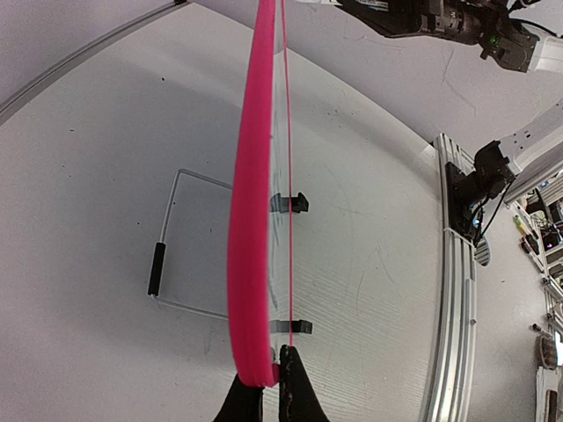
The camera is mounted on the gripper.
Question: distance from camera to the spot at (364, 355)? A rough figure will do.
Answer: Approx. 33 cm

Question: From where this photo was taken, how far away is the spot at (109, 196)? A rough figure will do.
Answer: Approx. 30 cm

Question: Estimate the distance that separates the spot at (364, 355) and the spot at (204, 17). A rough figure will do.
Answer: Approx. 70 cm

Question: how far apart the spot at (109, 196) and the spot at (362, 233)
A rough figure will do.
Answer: Approx. 34 cm

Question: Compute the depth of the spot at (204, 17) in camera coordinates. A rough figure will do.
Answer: Approx. 56 cm

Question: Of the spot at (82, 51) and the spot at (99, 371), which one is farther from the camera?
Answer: The spot at (82, 51)

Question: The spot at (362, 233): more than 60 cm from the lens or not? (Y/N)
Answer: N

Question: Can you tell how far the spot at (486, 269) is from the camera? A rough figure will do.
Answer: Approx. 51 cm

